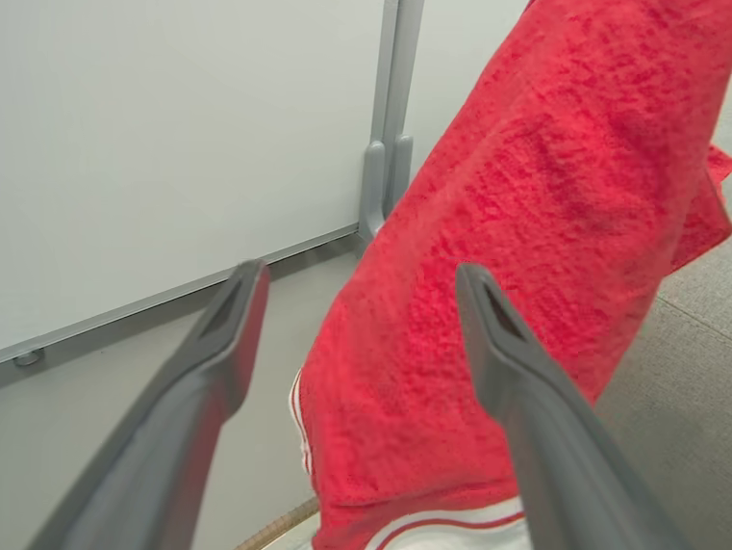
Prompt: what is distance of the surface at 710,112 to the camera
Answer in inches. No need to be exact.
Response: Approximately 6 inches

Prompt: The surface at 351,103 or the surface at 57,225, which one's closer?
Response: The surface at 57,225

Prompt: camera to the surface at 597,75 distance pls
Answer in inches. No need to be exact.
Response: Approximately 7 inches

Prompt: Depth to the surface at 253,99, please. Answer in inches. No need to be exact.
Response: Approximately 24 inches

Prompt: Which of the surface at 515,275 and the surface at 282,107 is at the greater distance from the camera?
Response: The surface at 282,107

